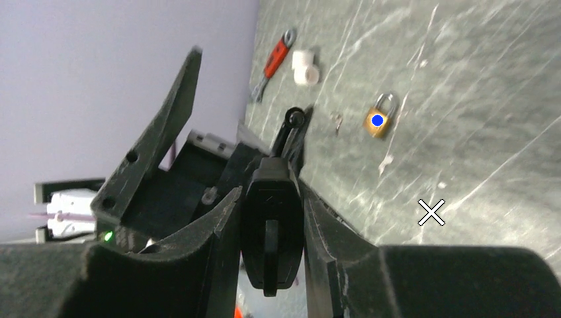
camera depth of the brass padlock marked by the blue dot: 0.382 m
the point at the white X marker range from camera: 0.335 m
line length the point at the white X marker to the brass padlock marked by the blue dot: 0.132 m
